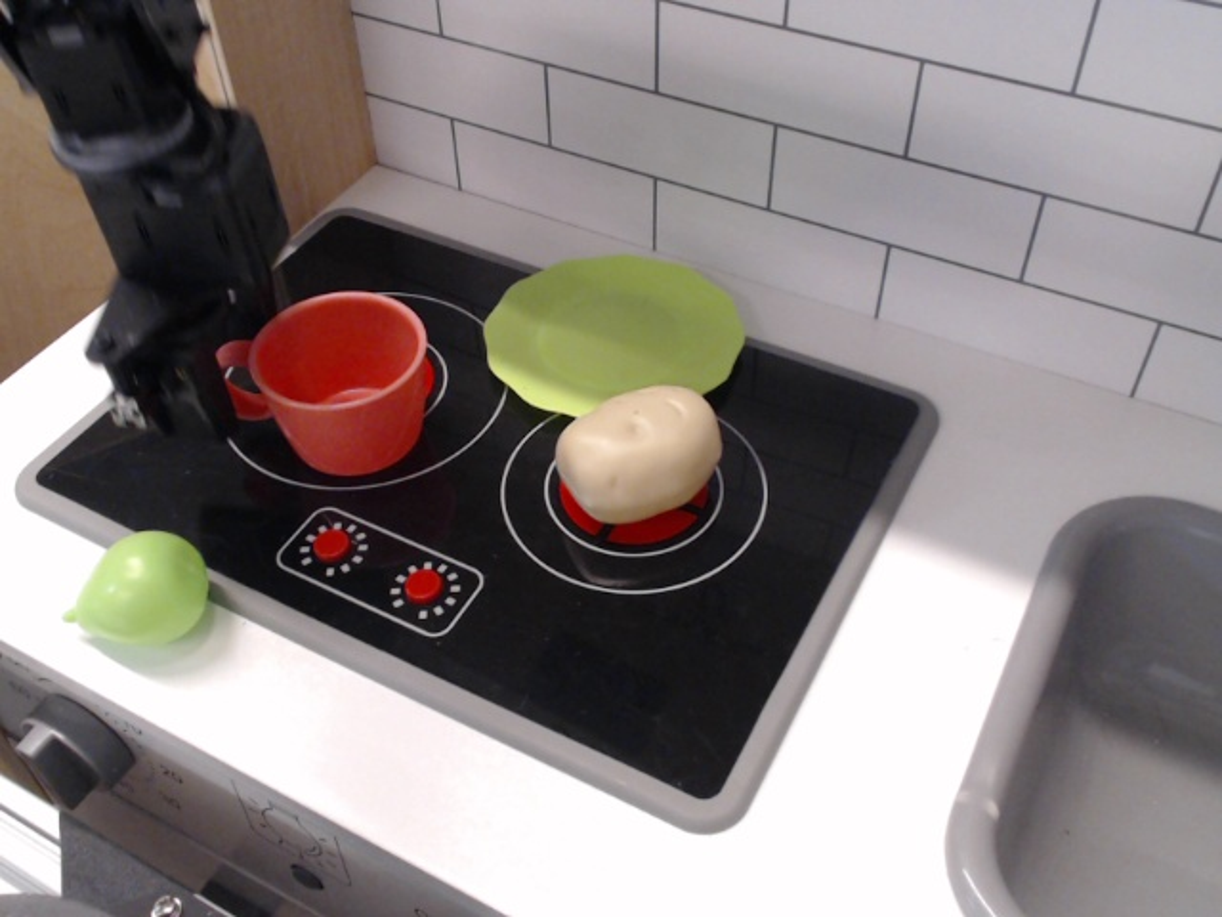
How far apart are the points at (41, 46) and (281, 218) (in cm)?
8.3
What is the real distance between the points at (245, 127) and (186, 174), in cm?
2.2
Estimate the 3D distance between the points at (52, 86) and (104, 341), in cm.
7.1
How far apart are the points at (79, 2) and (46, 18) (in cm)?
1.0
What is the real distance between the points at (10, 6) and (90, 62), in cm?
3.0
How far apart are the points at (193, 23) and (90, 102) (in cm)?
4.1
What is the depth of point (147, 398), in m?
0.352
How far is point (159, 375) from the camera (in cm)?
35.8
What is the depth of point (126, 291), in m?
0.352
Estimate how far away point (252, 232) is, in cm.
34.3
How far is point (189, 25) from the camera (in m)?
0.329
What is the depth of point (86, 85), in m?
0.309
